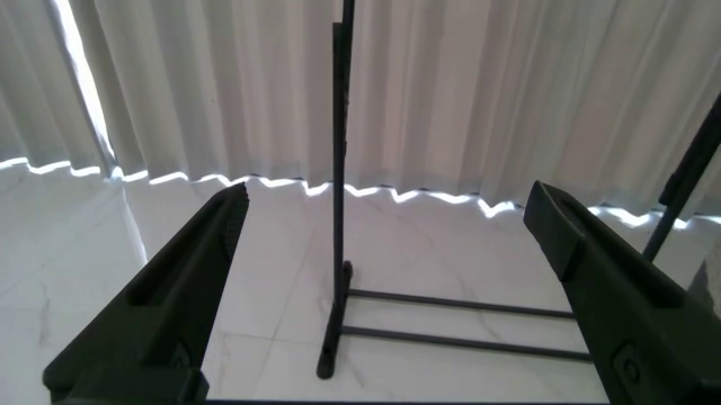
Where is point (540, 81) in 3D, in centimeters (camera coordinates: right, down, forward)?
(63.3, -44.5, 128.7)

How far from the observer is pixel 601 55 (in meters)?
1.24

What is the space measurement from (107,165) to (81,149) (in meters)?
0.12

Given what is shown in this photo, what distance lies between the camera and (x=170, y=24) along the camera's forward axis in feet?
4.09

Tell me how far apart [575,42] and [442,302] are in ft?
3.20

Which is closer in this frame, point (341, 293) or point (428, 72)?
point (341, 293)

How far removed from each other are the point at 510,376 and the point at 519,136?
879mm

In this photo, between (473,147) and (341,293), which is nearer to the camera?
(341,293)

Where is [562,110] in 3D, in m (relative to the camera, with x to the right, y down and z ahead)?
(0.737, -0.352, 1.332)

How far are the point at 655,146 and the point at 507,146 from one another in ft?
1.80

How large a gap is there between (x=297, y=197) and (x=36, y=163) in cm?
114.3

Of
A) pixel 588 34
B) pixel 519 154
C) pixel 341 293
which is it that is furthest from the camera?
pixel 519 154

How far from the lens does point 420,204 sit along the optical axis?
1.50 meters

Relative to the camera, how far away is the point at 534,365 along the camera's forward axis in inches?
36.21

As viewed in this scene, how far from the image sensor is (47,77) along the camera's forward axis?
4.418 ft

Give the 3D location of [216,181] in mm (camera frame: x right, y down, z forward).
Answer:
(-612, -105, 1539)

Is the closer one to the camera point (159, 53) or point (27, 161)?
point (159, 53)

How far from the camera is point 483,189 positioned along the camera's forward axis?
1518 mm

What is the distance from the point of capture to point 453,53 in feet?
4.15

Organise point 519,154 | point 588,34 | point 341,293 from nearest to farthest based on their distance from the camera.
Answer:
1. point 341,293
2. point 588,34
3. point 519,154

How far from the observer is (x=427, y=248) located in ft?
4.23

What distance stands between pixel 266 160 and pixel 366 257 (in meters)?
0.62

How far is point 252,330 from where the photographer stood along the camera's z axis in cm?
96.3
